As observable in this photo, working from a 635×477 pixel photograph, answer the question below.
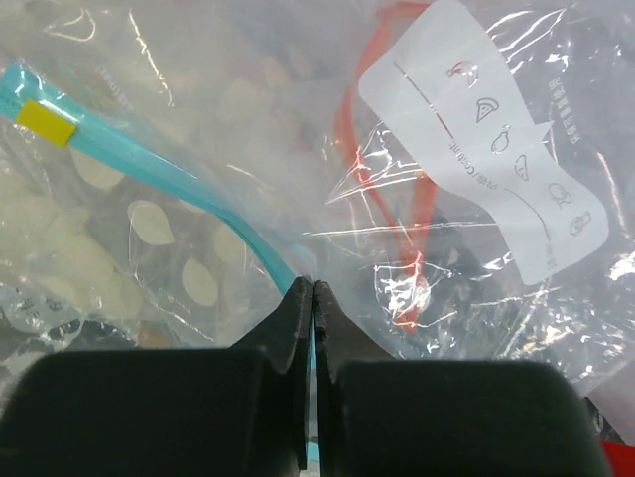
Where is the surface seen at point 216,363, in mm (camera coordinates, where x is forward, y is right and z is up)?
(36, -10, -11)

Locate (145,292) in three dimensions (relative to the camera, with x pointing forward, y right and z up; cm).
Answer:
(21.6, -9.7, -2.8)

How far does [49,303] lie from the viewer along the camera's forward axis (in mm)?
198

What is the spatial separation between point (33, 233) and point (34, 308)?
0.039m

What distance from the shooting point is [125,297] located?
0.704ft

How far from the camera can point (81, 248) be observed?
20.4 centimetres

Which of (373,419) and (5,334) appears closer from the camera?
(373,419)

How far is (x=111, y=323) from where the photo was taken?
215mm

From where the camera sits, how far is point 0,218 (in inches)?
7.27

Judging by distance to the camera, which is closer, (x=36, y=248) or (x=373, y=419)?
(x=373, y=419)

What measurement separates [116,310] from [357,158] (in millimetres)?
162

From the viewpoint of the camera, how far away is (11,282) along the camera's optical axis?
192mm

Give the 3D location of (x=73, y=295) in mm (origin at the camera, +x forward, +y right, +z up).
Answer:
(203, -130, -28)

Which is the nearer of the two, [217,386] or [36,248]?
[217,386]

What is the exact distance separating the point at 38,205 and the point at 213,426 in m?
0.209

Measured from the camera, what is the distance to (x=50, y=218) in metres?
0.194

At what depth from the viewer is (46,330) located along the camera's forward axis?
0.651ft

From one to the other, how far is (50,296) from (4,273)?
0.90 inches

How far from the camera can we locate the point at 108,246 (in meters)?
0.212

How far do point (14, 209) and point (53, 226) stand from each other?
0.018 meters
